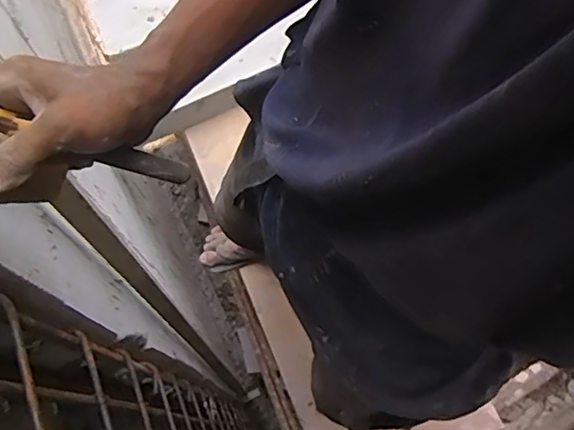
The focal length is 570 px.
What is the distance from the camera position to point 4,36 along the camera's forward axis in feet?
3.00

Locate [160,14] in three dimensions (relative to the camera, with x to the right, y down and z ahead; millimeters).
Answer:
(-303, -484, 1347)

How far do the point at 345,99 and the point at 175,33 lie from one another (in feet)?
0.40

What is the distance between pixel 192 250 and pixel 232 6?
2510mm

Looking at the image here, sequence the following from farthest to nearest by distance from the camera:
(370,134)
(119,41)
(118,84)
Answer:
(119,41)
(118,84)
(370,134)

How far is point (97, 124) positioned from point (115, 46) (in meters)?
1.08

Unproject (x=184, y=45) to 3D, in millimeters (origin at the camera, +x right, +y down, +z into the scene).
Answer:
(-63, -105, 347)

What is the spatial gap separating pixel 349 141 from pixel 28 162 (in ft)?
0.57

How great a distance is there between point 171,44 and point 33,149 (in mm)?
103

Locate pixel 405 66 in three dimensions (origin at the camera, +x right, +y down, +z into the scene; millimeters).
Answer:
(48, -61, 229)

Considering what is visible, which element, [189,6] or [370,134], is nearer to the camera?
[370,134]

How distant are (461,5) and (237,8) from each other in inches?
8.30

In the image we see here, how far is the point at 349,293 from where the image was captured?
1.249 ft

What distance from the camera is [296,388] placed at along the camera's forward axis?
112.6cm

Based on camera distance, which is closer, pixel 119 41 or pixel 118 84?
pixel 118 84

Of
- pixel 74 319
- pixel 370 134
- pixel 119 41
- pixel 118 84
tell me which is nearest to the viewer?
pixel 370 134

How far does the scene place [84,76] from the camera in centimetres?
33.1

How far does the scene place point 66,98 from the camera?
1.050 ft

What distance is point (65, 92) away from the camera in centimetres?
32.4

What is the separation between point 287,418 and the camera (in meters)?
1.53

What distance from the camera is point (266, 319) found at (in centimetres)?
118.3

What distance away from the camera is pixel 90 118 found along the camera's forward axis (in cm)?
32.1
